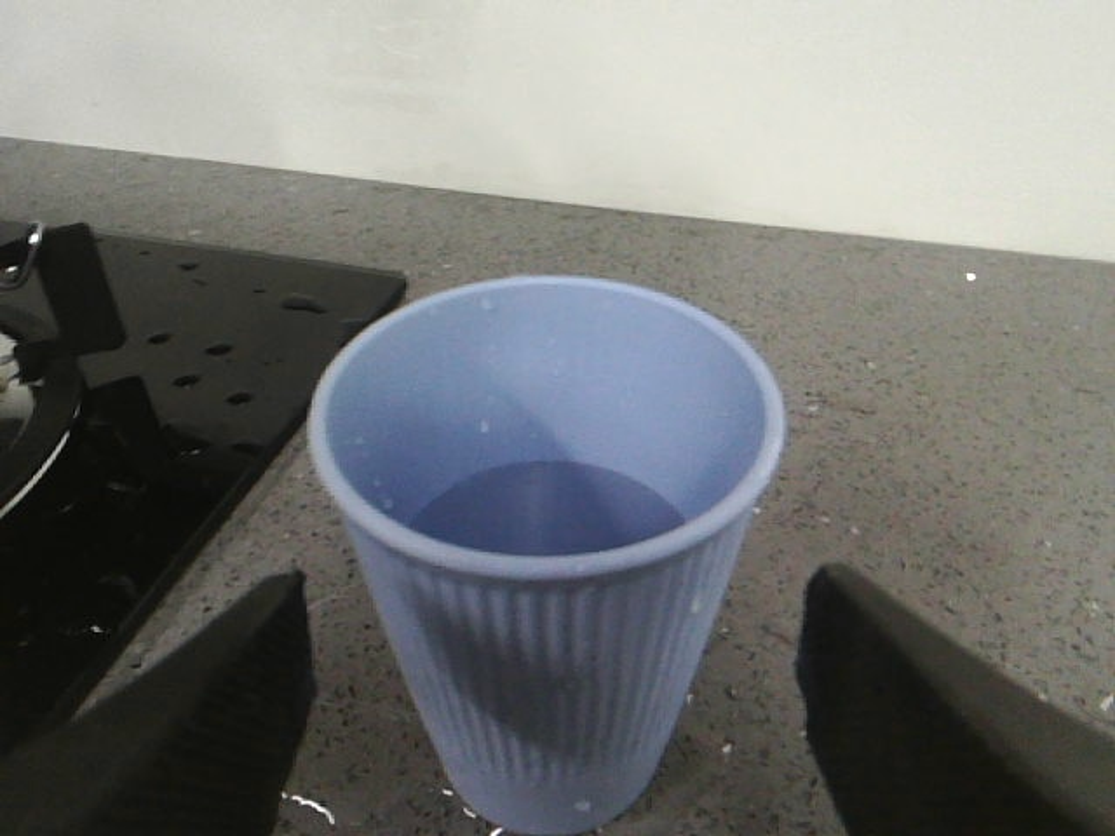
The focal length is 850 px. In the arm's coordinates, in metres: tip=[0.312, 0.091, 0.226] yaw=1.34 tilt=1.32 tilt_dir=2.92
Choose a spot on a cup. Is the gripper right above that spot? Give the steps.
Cup: pixel (544, 451)
Where the gripper would land: below the image
Offset right in the image ≈ -0.005 m
Offset up in the image ≈ 0.079 m
Image right, in the arm's axes = (cos(yaw), sin(yaw)) = (cos(1.34), sin(1.34)) = (0.229, 0.973)
Image up, in the arm's axes = (-sin(yaw), cos(yaw)) = (-0.973, 0.229)
Move = offset right * image right + offset up * image up = -0.005 * (0.229, 0.973) + 0.079 * (-0.973, 0.229) = (-0.078, 0.013) m
Goal = tip + move = (0.312, 0.091) + (-0.078, 0.013) = (0.234, 0.104) m
Distance to move = sqrt((-0.078)^2 + 0.013^2) = 0.079 m
Lined up (within 0.02 m)? 0.079 >= 0.02, so no
